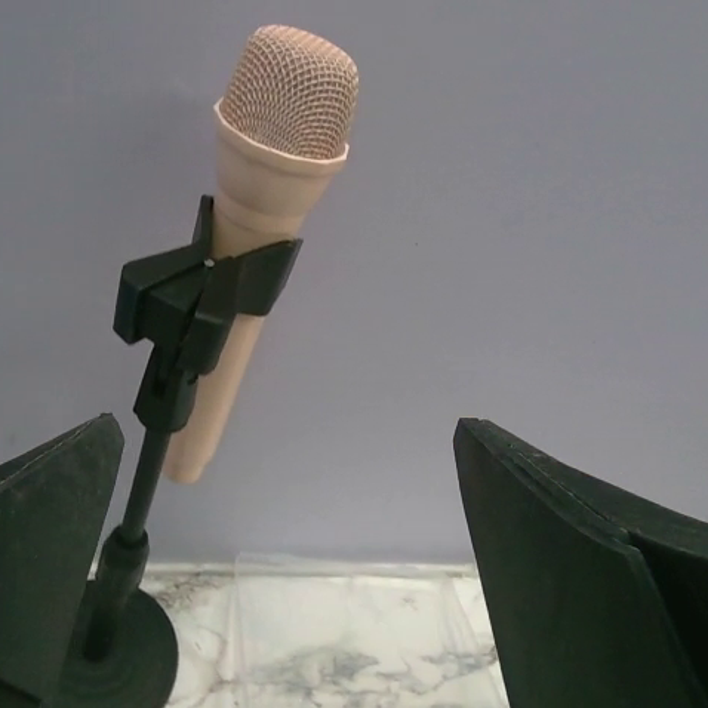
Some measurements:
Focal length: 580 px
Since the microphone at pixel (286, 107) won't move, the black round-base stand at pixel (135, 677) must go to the right in the image to meet it.
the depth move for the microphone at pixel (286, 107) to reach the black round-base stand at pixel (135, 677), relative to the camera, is farther
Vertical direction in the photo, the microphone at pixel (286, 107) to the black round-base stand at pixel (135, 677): down.
